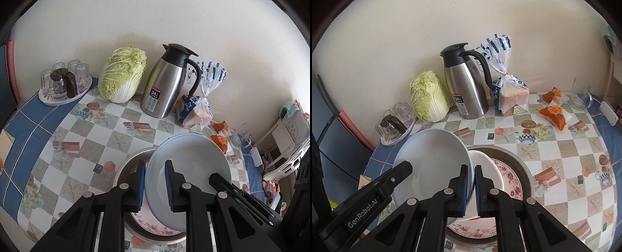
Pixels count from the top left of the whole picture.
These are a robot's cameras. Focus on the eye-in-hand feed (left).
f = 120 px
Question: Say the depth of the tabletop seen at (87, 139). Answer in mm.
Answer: The tabletop seen at (87, 139) sits about 307 millimetres away.

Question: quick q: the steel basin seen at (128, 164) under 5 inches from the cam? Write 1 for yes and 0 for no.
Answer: 0

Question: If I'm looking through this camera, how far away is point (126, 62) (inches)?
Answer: It's 11.7 inches away.

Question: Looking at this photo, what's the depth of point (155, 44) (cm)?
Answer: Estimated at 37.4 centimetres.

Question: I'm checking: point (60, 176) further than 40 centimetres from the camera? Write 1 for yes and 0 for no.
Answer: 0

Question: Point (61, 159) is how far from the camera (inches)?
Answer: Somewhere near 9.5 inches.

